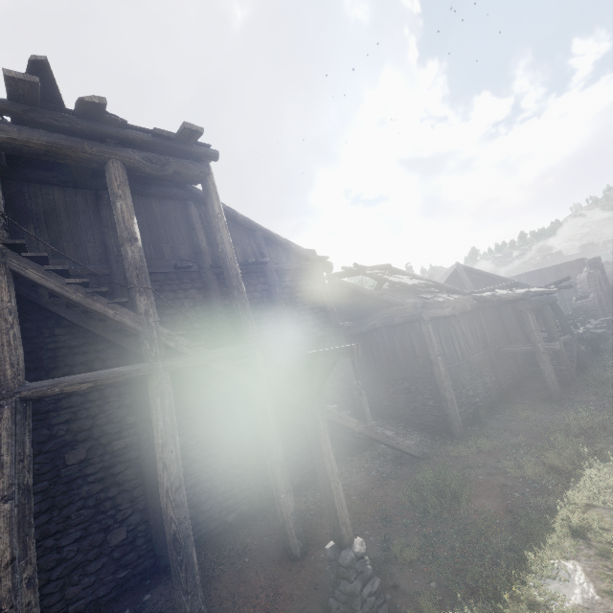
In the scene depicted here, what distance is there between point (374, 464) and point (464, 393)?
17.4ft

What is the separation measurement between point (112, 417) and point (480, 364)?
1495 centimetres

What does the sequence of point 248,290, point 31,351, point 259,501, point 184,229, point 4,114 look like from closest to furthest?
point 4,114 < point 31,351 < point 259,501 < point 184,229 < point 248,290

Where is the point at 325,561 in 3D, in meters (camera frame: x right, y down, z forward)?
(0.42, 5.79, 6.95)

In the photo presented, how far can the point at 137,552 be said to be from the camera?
7.18 metres

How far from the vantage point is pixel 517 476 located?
8.57 metres

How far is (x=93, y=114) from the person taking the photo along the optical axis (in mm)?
6496

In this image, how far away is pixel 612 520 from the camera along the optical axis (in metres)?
6.22

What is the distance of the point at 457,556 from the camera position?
247 inches

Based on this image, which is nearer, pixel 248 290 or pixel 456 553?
pixel 456 553

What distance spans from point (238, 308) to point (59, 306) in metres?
4.20

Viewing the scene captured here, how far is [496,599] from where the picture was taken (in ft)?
17.1

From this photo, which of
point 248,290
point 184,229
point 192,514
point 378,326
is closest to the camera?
point 192,514

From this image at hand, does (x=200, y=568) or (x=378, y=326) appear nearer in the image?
(x=200, y=568)

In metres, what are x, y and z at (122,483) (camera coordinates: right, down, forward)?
(-4.41, 4.23, 7.34)

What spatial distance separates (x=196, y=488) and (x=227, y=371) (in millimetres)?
3690

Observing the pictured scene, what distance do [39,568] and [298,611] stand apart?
17.2 ft

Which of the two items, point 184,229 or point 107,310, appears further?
point 184,229

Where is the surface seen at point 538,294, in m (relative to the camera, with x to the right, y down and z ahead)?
(11.30, -0.58, 14.91)

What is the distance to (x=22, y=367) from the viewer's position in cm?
529

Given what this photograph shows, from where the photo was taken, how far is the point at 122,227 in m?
6.73

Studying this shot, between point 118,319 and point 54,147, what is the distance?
378 centimetres

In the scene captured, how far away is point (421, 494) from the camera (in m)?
8.63
